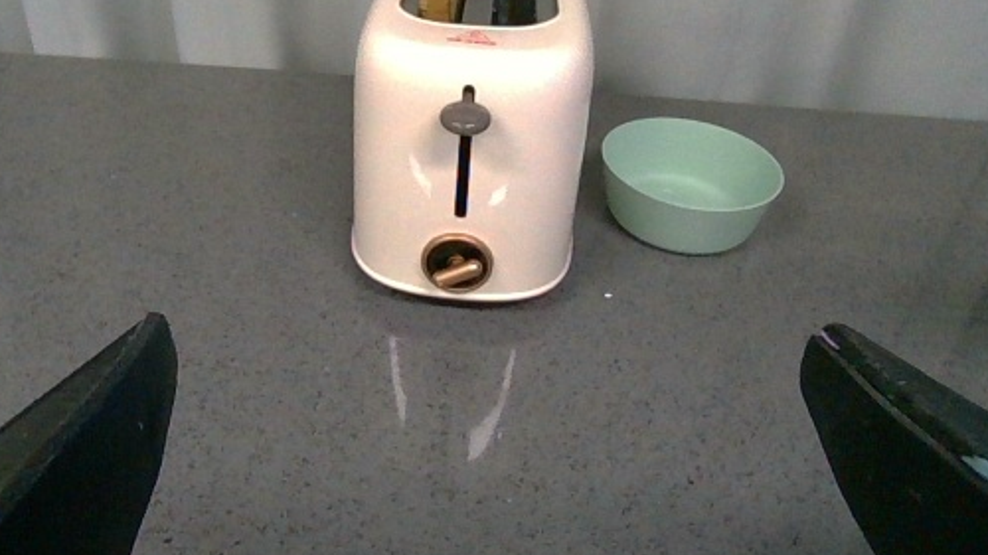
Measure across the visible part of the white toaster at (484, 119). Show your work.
Real span ≈ 12.0 cm
Opposite edges: (355, 111), (585, 127)
Span in the image = √((585 - 355)² + (127 - 111)²) = 231 px
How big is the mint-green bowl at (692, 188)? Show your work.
Real span ≈ 11.3 cm
Opposite edges: (607, 186), (781, 186)
Span in the image = 781 - 607 = 174 px
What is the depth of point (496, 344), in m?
0.440
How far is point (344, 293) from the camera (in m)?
0.474
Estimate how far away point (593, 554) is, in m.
0.331
